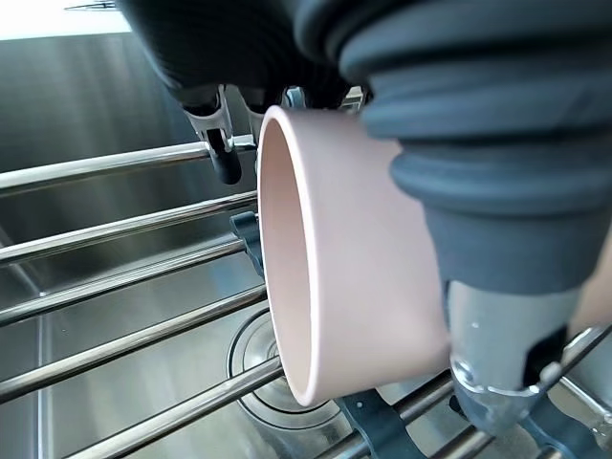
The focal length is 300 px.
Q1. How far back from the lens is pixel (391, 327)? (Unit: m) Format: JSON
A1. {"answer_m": 0.074}

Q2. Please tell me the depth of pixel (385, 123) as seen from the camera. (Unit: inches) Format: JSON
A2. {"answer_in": 2.2}

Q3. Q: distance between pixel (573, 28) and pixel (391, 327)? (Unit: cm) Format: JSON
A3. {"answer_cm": 6.2}

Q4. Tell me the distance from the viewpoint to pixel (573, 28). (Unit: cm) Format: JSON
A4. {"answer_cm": 3.9}

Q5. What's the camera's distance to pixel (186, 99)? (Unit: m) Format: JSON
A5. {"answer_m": 0.110}

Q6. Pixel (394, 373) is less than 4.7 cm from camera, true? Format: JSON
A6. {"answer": false}

